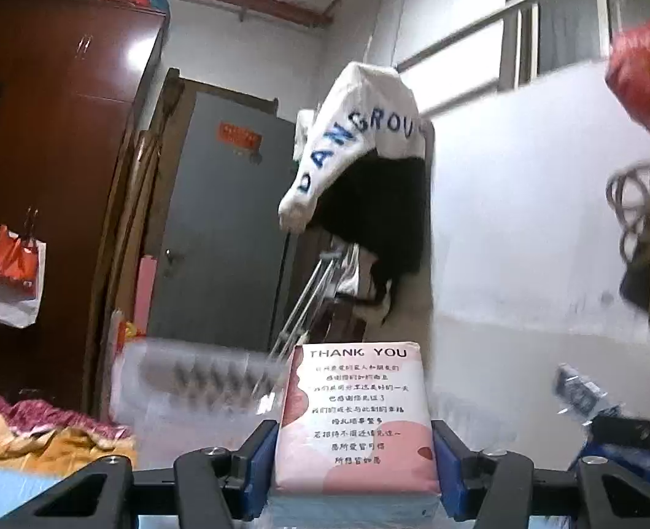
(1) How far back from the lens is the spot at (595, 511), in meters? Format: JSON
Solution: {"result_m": 0.06}
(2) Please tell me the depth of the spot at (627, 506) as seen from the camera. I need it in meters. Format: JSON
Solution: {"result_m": 0.07}
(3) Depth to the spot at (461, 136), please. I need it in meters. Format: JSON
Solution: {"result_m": 1.40}
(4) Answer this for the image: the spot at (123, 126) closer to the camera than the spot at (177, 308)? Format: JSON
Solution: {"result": true}
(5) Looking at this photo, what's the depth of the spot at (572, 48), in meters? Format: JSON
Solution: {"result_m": 1.10}
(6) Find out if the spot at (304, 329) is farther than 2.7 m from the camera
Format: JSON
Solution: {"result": false}
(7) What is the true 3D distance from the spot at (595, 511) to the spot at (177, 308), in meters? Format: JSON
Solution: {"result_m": 2.70}
